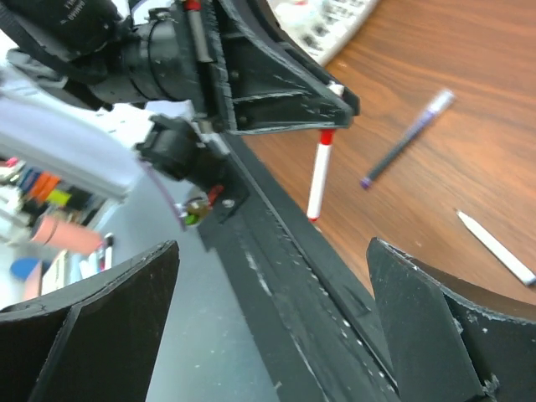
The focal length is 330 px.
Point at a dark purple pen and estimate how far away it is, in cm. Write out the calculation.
Location: (444, 100)
Edge pixels: (361, 183), (451, 92)
Size in pixels = √((451 − 361)² + (183 − 92)²) = 128 px
True size ≈ 13.9 cm
Distance from the camera = focal length × true size ÷ size in pixels = 330 × 13.9 ÷ 128 = 35.8 cm
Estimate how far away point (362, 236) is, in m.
0.370
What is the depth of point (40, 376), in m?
0.064
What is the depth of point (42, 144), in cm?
67.9
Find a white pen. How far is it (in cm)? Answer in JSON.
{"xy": [516, 267], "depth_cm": 26.5}
